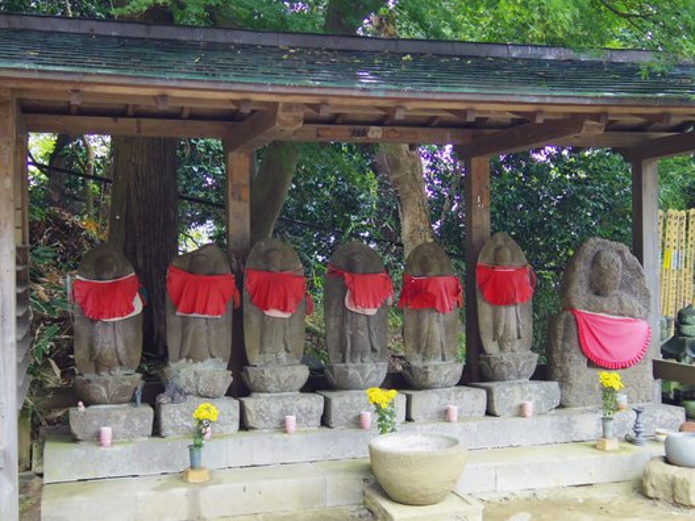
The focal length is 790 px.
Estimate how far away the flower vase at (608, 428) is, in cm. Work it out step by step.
Edges: (607, 416), (607, 439)
Actual size ≈ 20.1 cm
Apparent size = 439 − 416 = 23 px
Depth = focal length × actual size ÷ apparent size = 790 × 20.1 ÷ 23 = 690.4 cm
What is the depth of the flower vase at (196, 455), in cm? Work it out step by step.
Edges: (194, 444), (194, 469)
Actual size ≈ 18.4 cm
Apparent size = 469 − 444 = 25 px
Depth = focal length × actual size ÷ apparent size = 790 × 18.4 ÷ 25 = 581.4 cm
